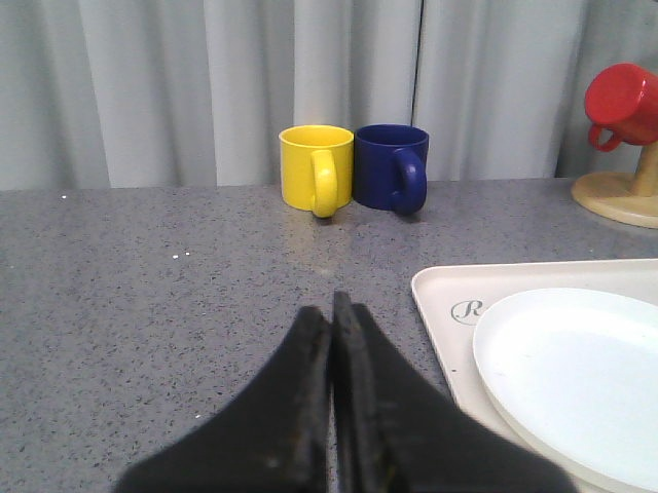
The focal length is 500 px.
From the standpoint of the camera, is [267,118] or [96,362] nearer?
[96,362]

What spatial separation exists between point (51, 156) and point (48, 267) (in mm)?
241

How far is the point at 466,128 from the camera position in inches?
26.58

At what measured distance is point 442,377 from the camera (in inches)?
13.96

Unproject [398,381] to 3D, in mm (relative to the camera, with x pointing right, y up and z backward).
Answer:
(11, -26, -82)

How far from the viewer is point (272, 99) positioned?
655 millimetres

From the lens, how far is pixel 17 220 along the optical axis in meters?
0.577

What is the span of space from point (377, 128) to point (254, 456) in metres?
0.603

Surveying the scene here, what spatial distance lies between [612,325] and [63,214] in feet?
1.886

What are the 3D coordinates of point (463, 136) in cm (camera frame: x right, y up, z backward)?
(17.9, 11.8, -67.9)

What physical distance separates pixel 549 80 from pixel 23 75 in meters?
0.644

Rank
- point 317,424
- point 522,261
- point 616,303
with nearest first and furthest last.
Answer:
1. point 317,424
2. point 616,303
3. point 522,261

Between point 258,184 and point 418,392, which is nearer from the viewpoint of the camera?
point 418,392

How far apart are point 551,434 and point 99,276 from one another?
393mm

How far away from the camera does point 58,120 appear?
2.163 ft

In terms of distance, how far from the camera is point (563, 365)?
36.3 cm

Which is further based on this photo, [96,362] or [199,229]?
[199,229]

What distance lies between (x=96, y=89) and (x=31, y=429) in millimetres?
420

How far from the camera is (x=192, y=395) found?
33.9cm

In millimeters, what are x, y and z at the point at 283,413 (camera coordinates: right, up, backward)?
(-7, -27, -72)

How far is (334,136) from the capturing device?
2.050 ft

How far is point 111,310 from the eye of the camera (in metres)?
0.423

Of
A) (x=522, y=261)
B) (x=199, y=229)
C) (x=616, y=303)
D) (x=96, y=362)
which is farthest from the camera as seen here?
(x=199, y=229)
